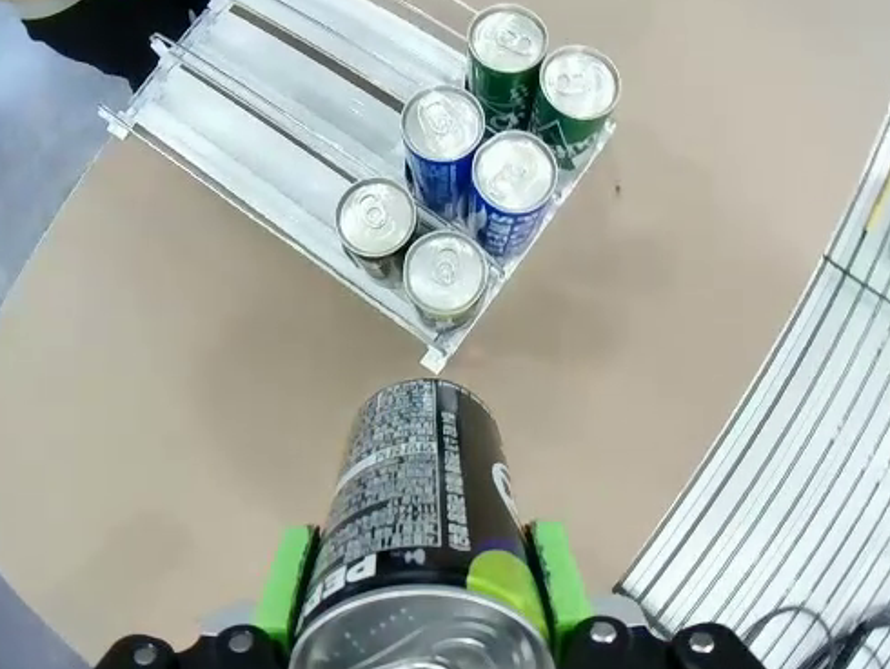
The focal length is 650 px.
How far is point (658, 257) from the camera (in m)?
0.514
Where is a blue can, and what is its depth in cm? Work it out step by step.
Pixel: (445, 115)
Endpoints: (406, 144), (471, 157)
Size in pixels = sqrt((471 - 406)^2 + (157 - 144)^2) = 66 px
Physical size: about 4.1 cm
Distance = focal length * physical size / size in pixels = 650 * 4.1 / 66 = 40.4 cm
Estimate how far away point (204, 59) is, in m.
0.539
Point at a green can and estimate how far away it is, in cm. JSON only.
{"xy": [578, 93], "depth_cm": 38.1}
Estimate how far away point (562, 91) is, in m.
0.380
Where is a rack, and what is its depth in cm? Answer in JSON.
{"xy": [275, 100], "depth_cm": 53.3}
